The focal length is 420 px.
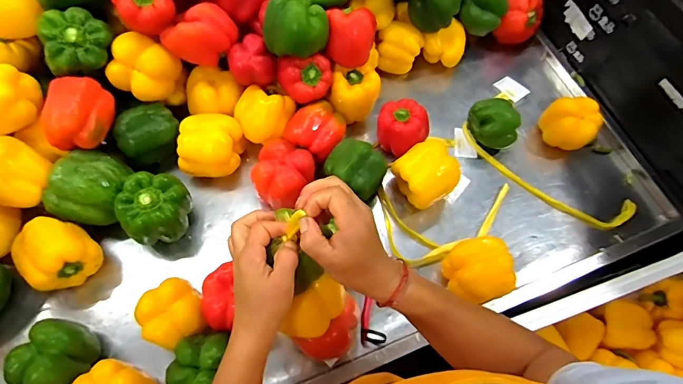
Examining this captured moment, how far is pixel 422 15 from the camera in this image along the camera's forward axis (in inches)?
30.06

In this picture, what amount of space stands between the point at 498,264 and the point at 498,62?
47.2 cm

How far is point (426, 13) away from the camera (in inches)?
29.84

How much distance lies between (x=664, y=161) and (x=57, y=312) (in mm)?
1013

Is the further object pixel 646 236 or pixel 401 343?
pixel 646 236

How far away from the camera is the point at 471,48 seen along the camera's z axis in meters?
0.901

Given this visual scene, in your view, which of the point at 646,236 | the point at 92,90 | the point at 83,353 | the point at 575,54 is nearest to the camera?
the point at 83,353

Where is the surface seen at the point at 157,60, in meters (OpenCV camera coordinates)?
(-0.273, -0.194, 0.624)

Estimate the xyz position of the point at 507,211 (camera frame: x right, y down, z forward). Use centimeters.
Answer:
(28.5, 3.4, 72.3)

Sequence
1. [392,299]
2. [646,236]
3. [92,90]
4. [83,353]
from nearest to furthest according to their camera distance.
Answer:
[392,299] → [83,353] → [92,90] → [646,236]

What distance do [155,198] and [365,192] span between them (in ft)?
0.995

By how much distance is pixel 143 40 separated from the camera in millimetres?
608

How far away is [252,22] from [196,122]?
18.9 cm

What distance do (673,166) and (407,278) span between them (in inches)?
23.60

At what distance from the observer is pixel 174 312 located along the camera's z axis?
54.1cm

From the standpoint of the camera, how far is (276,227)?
0.407m

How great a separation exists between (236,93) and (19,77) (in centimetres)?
30.0

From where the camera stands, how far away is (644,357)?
2.558 ft

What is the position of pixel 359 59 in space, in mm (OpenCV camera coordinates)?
(28, -212, 674)

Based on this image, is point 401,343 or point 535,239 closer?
point 401,343

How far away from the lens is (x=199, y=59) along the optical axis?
64.6cm

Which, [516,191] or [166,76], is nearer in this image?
[166,76]

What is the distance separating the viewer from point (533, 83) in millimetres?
855
